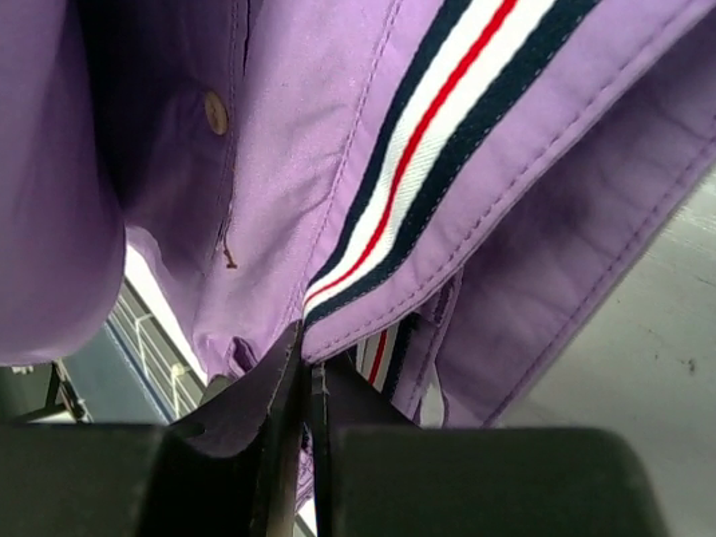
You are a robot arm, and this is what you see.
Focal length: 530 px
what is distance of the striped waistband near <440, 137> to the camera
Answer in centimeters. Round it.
About 9 cm.
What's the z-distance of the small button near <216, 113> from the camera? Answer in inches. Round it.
About 6 in.
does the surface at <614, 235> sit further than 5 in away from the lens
No.
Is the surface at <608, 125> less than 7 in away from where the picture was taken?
Yes.
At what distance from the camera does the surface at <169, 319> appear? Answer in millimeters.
About 349 mm.
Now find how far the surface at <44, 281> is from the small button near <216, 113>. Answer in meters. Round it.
About 0.07 m.
